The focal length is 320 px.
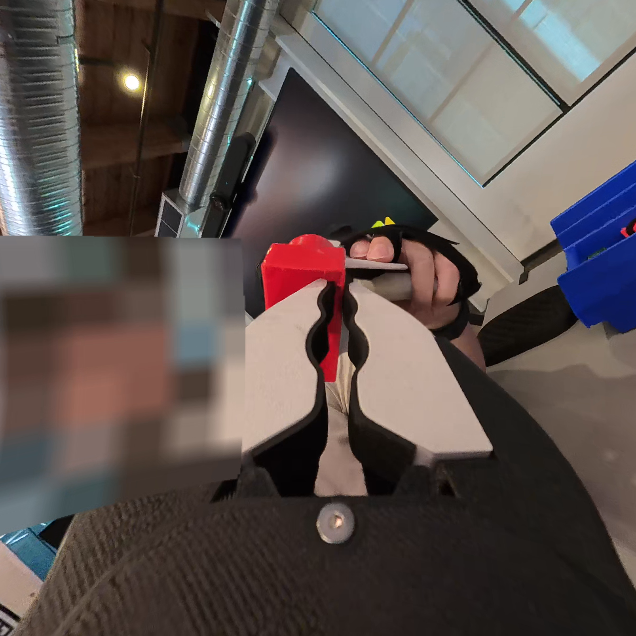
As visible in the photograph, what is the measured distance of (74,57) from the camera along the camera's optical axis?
1.62m

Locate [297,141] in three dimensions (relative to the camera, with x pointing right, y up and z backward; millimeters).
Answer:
(-89, 894, -1565)

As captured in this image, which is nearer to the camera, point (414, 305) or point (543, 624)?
point (543, 624)

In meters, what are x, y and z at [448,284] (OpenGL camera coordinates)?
(0.105, 0.027, -0.243)

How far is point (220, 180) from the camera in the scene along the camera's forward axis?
6.031ft

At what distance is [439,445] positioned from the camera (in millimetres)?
65

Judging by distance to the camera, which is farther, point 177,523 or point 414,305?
point 414,305

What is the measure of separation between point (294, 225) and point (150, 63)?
1.59 m

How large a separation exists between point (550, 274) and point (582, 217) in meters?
0.15

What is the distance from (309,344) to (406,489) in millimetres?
46

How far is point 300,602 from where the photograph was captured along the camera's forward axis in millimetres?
45

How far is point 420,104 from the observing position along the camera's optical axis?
245.8cm

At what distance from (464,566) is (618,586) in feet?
0.08

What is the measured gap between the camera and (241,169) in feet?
5.81

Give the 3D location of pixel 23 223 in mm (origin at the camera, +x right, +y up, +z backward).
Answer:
(-1909, 633, -2223)

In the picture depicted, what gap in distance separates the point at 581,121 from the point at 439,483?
2.92 meters

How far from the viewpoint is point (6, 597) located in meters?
3.39

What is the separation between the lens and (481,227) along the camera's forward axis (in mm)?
2533

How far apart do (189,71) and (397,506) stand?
385.6 cm

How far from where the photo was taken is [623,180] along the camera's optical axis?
40.1 cm
